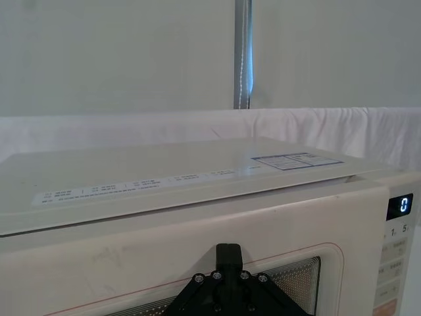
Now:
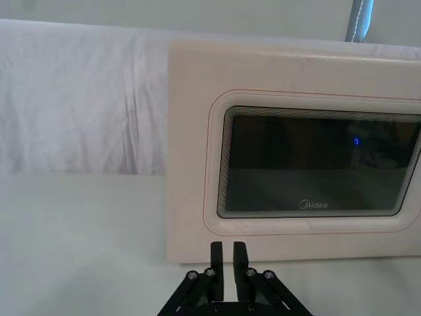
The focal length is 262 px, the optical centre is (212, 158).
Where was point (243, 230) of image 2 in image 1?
out of view
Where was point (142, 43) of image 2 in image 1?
out of view
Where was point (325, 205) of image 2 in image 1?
out of view
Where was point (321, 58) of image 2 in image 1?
[151, 239]
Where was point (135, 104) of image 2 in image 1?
out of view
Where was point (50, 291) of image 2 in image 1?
out of view
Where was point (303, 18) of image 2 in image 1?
[189, 79]
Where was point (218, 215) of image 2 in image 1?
out of view
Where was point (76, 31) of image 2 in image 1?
out of view
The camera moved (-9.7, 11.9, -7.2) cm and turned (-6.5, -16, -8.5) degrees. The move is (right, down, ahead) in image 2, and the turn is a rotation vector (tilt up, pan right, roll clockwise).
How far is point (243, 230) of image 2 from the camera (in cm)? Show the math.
Same point in image 1: out of view, so can't triangulate
Depth ≈ 29.8 cm
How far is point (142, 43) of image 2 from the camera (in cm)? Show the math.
Same point in image 1: out of view, so can't triangulate
Depth ≈ 55.5 cm
